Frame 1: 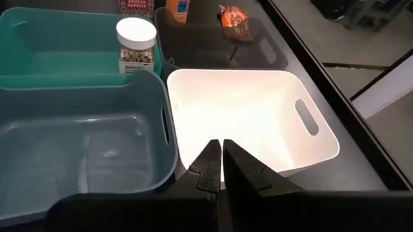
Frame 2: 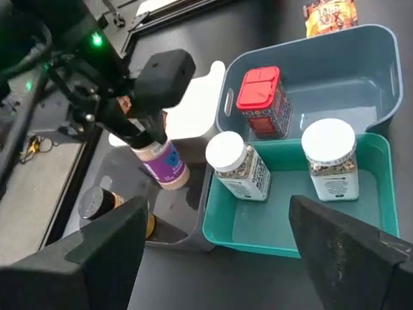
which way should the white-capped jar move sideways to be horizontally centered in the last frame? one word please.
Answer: left
